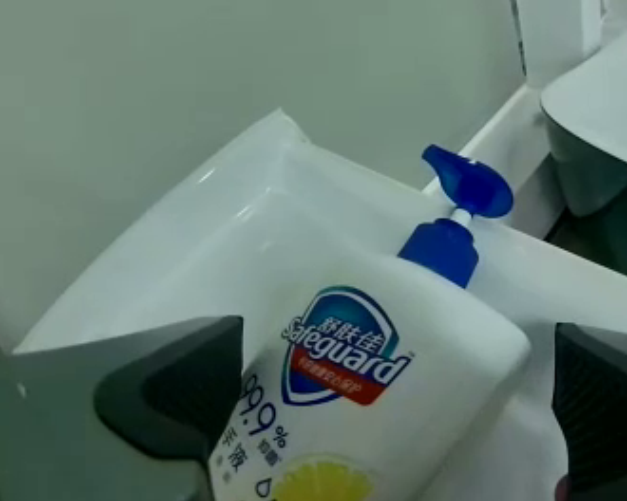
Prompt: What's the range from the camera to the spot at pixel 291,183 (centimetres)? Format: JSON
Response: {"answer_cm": 27}

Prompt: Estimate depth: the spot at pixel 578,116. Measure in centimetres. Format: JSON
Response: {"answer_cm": 34}

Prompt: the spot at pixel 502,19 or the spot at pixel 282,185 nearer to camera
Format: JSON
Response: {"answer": "spot at pixel 282,185"}

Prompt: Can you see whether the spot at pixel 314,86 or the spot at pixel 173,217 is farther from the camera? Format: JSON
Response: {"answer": "spot at pixel 314,86"}

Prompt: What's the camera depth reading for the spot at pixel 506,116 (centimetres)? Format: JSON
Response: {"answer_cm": 57}

